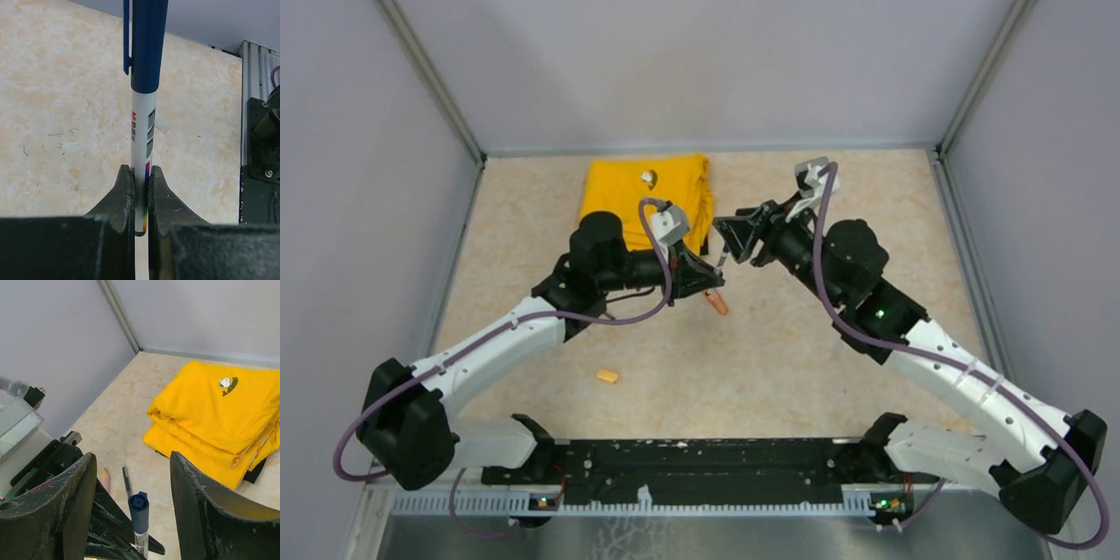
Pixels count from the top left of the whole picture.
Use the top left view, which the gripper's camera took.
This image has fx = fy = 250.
[request] Which would the camera see as farther away: the dark blue cap near column 148, row 41 or the thin white pen near column 143, row 134?
[reply] The thin white pen
[request] Please give distance of the dark blue cap near column 148, row 41 from the point at column 234, row 118. (in cm)
[reply] Approx. 48.5 centimetres
[request] Report the point-to-point distance between the point at column 70, row 91 and the thin white pen near column 143, row 134. (in cm)
[reply] Approx. 40.5 centimetres
